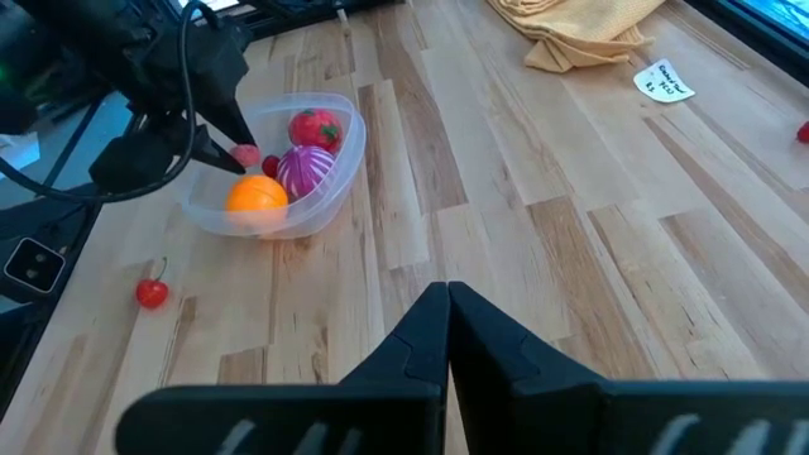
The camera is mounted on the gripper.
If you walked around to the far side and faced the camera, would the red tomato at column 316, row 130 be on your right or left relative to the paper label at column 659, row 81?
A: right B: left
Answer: A: right
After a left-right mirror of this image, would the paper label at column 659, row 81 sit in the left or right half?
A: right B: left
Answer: B: left
